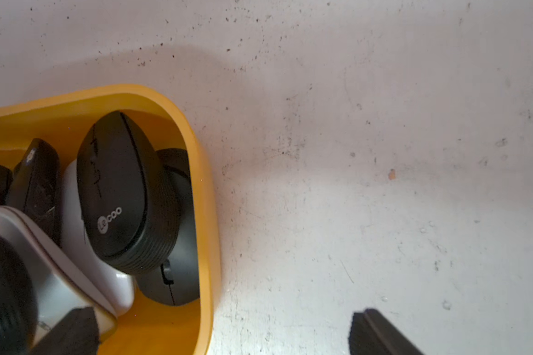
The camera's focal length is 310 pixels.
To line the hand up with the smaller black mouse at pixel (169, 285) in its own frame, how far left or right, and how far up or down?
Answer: 4.2 centimetres to the left, 7.6 centimetres down
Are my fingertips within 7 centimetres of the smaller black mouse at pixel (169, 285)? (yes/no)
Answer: no
